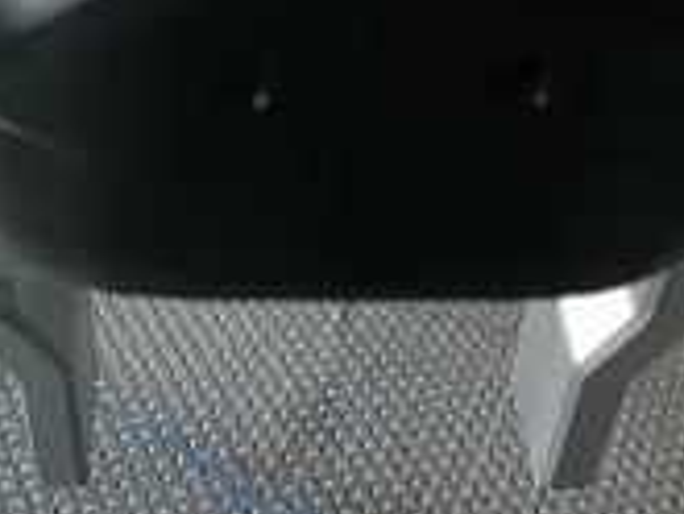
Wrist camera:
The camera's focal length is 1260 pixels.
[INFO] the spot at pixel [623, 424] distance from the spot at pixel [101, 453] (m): 0.374
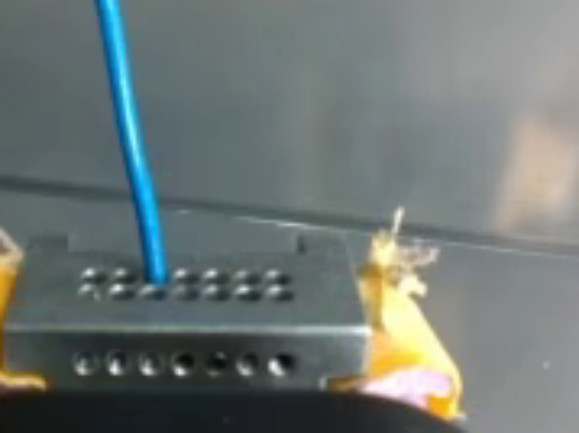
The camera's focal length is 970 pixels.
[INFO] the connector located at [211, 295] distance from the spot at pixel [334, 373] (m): 0.017
